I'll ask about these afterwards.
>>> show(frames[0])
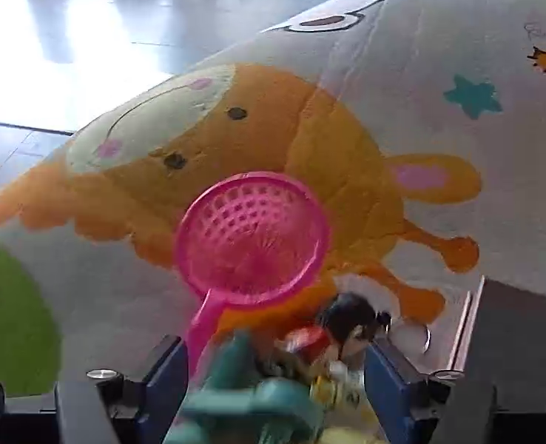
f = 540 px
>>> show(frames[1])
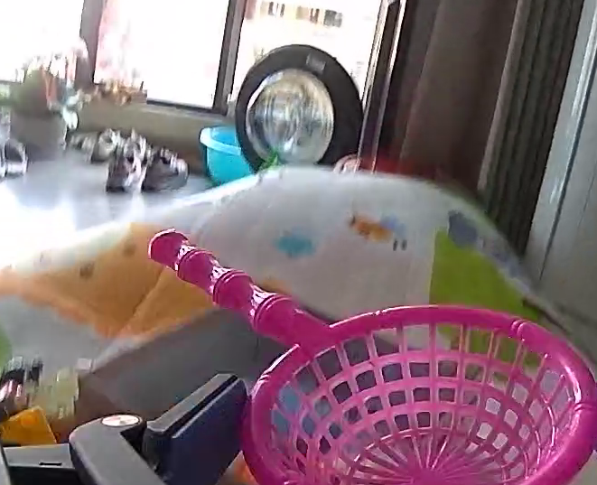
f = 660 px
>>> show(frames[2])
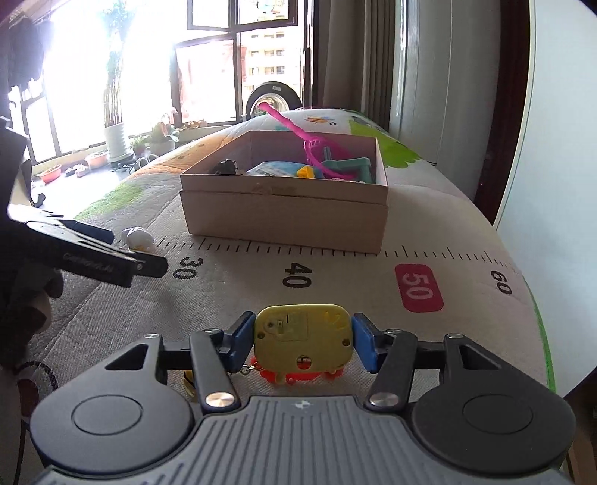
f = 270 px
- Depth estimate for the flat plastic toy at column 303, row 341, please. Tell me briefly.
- Looks like 11.3 cm.
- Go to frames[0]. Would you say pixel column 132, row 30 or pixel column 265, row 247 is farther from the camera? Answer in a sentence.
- Pixel column 132, row 30 sits farther back.
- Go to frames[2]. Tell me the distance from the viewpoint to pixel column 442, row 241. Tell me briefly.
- Roughly 27.3 cm from the viewpoint.
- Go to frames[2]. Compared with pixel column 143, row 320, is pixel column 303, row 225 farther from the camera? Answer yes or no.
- Yes.
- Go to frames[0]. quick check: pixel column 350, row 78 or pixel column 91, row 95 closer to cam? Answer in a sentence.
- Pixel column 350, row 78 sits closer.
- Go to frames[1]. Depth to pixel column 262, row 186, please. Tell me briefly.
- About 87.8 cm from the camera.
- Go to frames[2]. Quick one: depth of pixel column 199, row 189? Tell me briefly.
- Roughly 25.1 cm from the viewpoint.
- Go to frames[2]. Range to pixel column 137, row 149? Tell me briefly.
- Looks like 231.0 cm.
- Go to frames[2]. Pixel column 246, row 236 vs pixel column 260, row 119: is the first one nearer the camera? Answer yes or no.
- Yes.
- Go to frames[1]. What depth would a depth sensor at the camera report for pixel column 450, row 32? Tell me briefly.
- Roughly 107.6 cm from the viewpoint.
